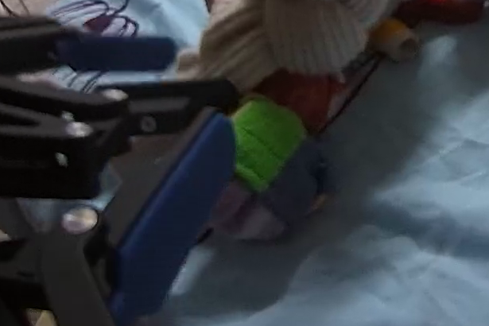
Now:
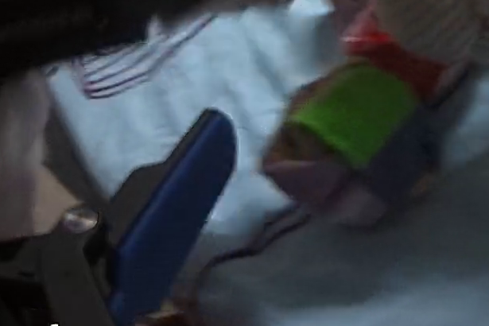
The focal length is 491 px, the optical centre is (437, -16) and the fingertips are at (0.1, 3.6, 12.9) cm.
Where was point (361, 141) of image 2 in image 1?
[261, 167]
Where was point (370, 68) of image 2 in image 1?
[267, 104]
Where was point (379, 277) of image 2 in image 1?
[277, 283]
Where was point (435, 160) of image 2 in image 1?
[323, 181]
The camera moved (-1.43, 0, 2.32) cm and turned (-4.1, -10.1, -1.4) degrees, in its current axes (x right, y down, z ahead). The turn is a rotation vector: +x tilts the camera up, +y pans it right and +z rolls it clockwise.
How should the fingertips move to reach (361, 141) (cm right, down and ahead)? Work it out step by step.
Same point in image 1: (261, 167)
Lens distortion: too large to triangulate
Estimated depth ≈ 13.8 cm
Right of the camera ≈ -2.2 cm
Down from the camera ≈ 4.6 cm
Offset = (right, down, depth) − fingertips = (-2.2, 4.6, 13.8) − (0.1, 3.6, 12.9) = (-2.3, 1.0, 0.9) cm
Would closing now pinch that exact spot? maybe
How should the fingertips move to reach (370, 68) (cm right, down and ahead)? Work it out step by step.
Same point in image 1: (267, 104)
Lens distortion: too large to triangulate
Estimated depth ≈ 16.0 cm
Right of the camera = (x − centre x) × depth ÷ focal length = (370 − 437) × 16.0 ÷ 491 = -2.2 cm
Down from the camera = (y − centre y) × depth ÷ focal length = (68 − (-16)) × 16.0 ÷ 491 = 2.7 cm
Offset = (right, down, depth) − fingertips = (-2.2, 2.7, 16.0) − (0.1, 3.6, 12.9) = (-2.3, -0.9, 3.1) cm
Would closing now pinch that exact spot? no
